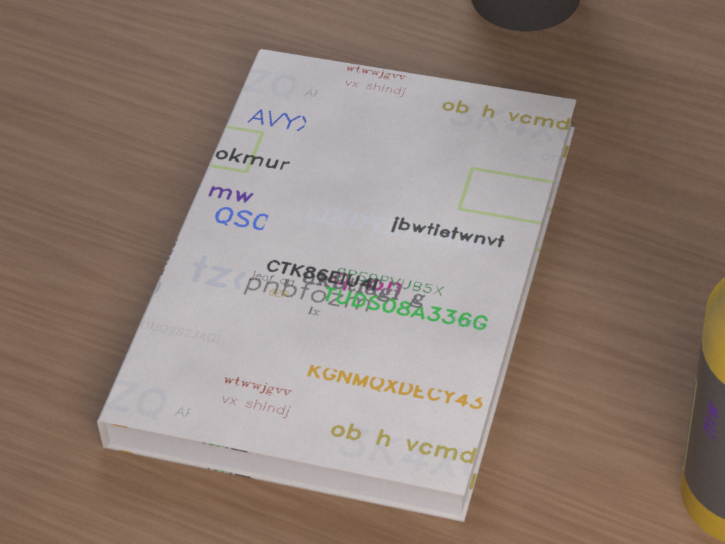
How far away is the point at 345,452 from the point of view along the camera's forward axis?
77.8cm

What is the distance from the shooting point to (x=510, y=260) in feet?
2.751

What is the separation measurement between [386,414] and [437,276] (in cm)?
7.4

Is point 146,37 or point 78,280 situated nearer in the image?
point 78,280

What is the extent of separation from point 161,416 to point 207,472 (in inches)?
1.15

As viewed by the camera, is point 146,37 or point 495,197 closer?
point 495,197

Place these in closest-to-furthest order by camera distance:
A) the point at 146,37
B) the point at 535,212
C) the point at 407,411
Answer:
the point at 407,411
the point at 535,212
the point at 146,37

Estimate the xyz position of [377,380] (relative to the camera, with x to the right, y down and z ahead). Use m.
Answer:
(0.006, 0.043, 0.801)

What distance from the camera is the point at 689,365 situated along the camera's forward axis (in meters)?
0.823

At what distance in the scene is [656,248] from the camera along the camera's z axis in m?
0.864

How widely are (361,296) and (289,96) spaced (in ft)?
0.405

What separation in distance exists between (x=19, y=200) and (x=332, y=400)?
0.195m

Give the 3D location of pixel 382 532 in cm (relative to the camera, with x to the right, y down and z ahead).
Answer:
(0.8, 10.1, 77.6)

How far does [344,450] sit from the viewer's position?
77.9cm

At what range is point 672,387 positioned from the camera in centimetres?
81.6

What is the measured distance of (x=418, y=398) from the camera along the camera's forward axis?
79.4cm

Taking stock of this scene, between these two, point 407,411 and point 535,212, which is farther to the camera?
point 535,212

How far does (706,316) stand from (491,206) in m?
0.176

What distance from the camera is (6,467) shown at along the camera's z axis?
2.634 feet

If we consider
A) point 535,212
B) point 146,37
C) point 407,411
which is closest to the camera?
point 407,411

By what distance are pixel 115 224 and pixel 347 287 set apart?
120 millimetres

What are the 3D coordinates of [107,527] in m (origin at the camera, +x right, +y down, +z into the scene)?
(-0.100, 0.100, 0.783)

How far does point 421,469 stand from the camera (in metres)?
0.772
